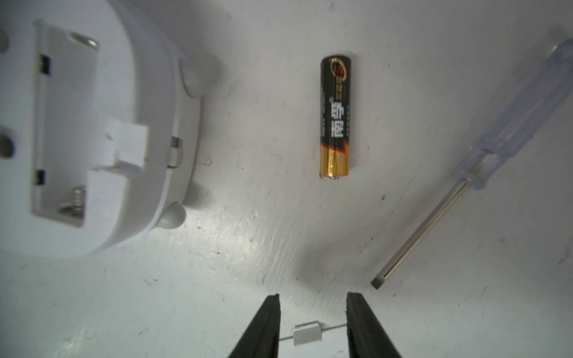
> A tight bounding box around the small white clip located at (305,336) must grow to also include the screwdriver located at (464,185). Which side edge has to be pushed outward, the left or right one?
right
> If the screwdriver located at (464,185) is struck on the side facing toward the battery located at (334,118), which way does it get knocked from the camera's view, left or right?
right
